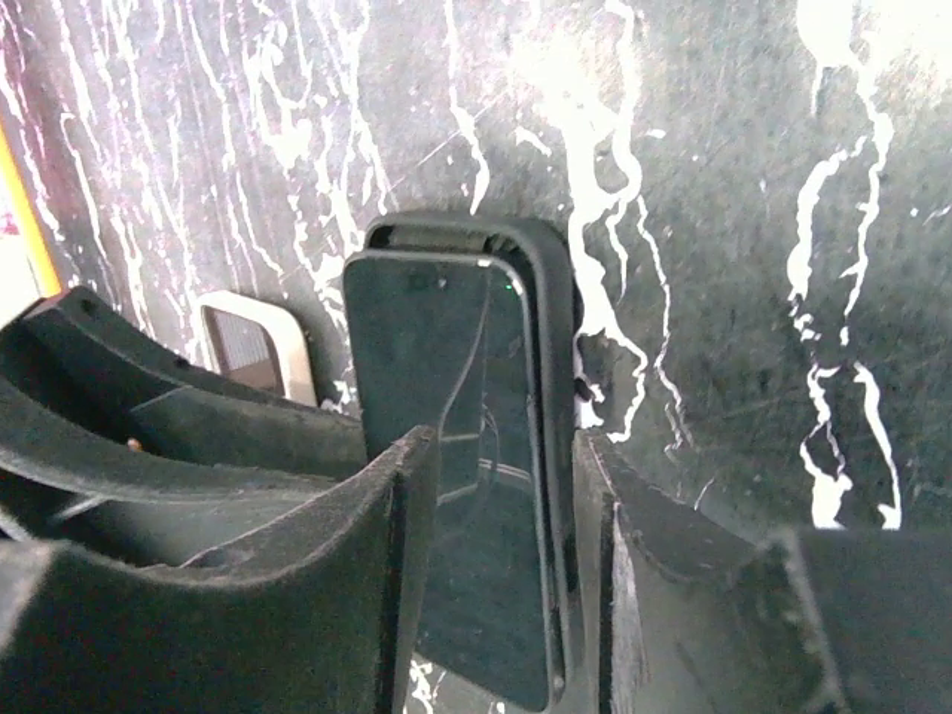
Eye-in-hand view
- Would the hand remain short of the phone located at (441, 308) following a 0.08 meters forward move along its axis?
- No.
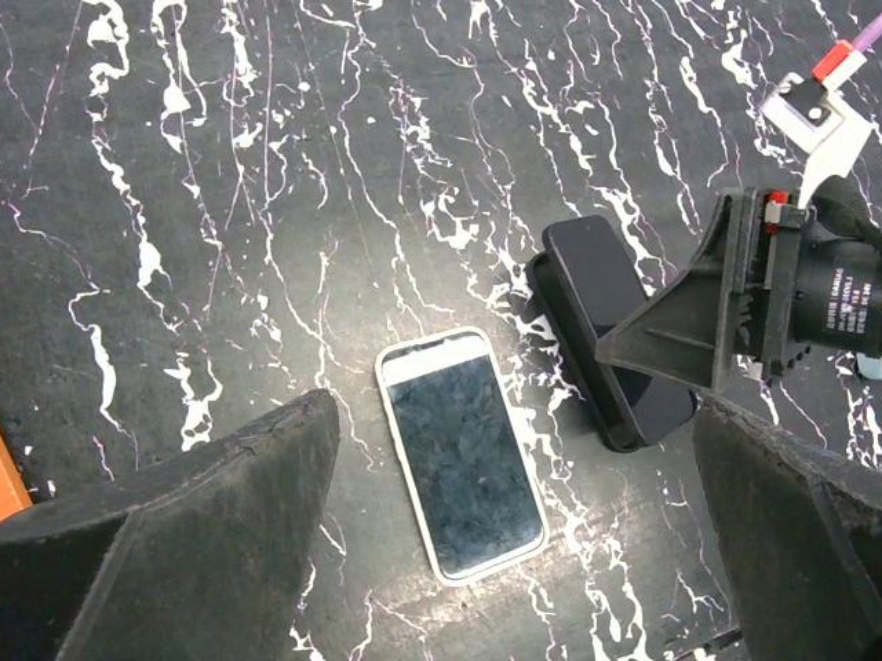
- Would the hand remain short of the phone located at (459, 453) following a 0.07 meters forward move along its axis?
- Yes.
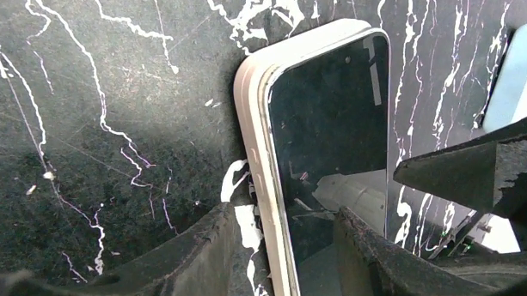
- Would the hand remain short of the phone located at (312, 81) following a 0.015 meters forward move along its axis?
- Yes.
